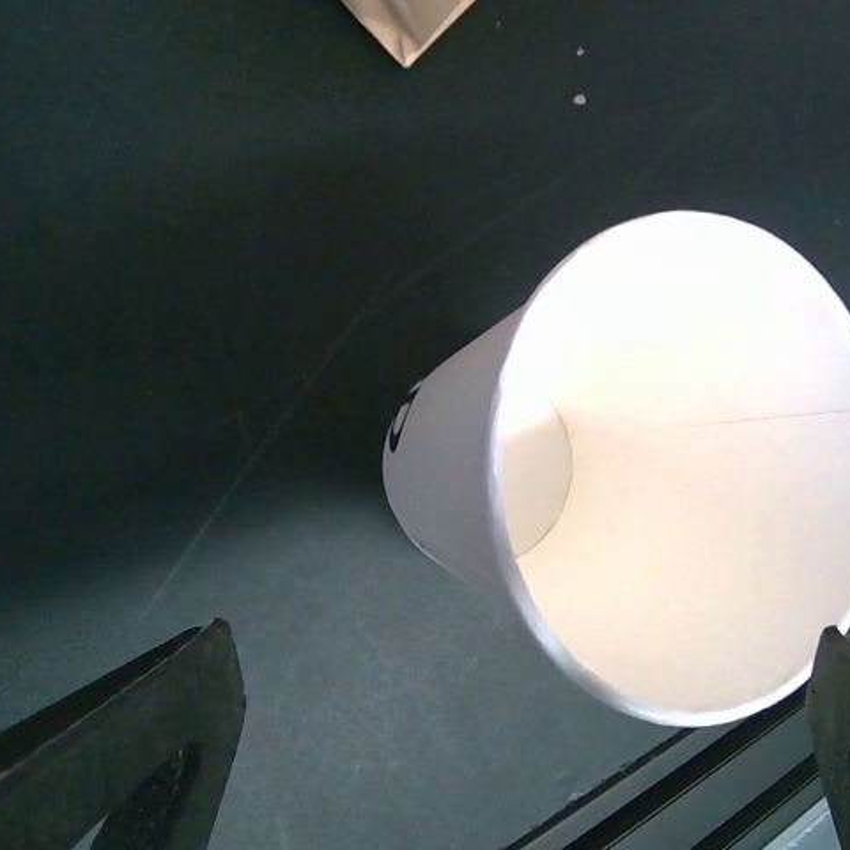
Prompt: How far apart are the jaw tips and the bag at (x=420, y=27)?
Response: ~177mm

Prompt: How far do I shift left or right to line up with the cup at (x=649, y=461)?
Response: 33mm to the right

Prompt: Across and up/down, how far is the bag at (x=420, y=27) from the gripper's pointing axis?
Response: 31mm to the left, then 90mm up

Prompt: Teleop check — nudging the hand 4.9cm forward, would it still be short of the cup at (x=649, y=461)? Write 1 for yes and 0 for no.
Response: 1

